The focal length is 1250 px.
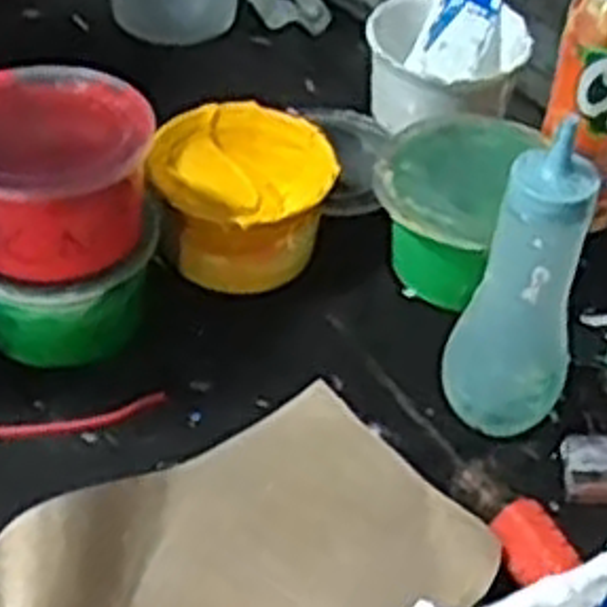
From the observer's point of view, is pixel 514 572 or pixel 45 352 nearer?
pixel 514 572

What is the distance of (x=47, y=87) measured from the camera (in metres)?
0.700

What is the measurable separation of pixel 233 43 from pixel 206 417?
40.6 centimetres

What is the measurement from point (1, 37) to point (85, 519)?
0.575m

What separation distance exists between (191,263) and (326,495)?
0.622 feet

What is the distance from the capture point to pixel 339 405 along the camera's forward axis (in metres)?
0.704

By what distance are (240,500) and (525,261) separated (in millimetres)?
194

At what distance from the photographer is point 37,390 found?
70.8 cm

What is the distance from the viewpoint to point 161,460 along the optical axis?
683 mm

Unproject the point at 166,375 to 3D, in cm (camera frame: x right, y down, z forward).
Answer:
(-7.9, 4.2, 72.2)

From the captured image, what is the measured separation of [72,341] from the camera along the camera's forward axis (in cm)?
70.8

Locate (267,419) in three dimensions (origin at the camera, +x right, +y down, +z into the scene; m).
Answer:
(-0.020, 0.066, 0.700)

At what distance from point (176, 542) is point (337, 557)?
0.272 ft

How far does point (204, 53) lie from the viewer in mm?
1019

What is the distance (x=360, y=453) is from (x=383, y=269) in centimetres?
15.3

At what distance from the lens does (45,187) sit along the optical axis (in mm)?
629

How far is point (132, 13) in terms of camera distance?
3.225 ft

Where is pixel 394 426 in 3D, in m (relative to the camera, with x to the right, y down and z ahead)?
(0.051, 0.069, 0.699)

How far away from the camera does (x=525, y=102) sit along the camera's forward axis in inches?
34.40
